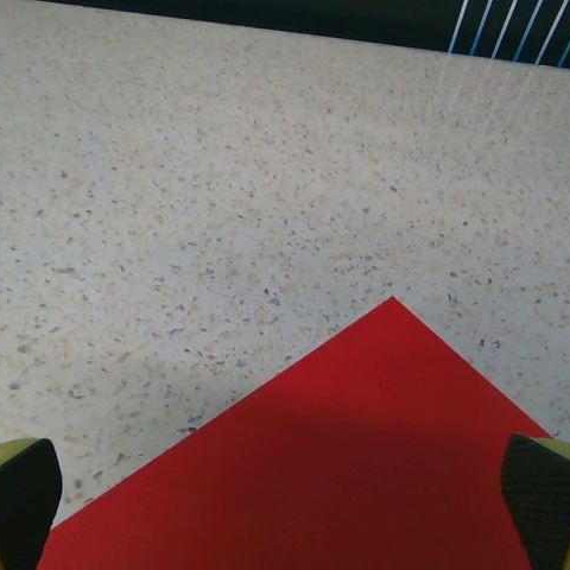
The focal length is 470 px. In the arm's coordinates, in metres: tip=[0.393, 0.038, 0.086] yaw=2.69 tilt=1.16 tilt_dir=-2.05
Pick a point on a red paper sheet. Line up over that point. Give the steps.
Red paper sheet: at (359, 462)
Spot straight below the gripper: (270, 548)
Error right in the image: about 0.033 m
Error up in the image: about 0.029 m
Image right, in the arm's axes = (cos(yaw), sin(yaw)) = (cos(2.69), sin(2.69)) = (-0.900, 0.436)
Image up, in the arm's axes = (-sin(yaw), cos(yaw)) = (-0.436, -0.900)
Move = error right * image right + error up * image up = 0.033 * (-0.900, 0.436) + 0.029 * (-0.436, -0.900) = (-0.042, -0.012) m
Target = tip + move = (0.393, 0.038) + (-0.042, -0.012) = (0.351, 0.026) m
Length of the move = sqrt((-0.042)^2 + (-0.012)^2) = 0.044 m
Lined up before moving (within 0.02 m)? 0.044 >= 0.02, so no
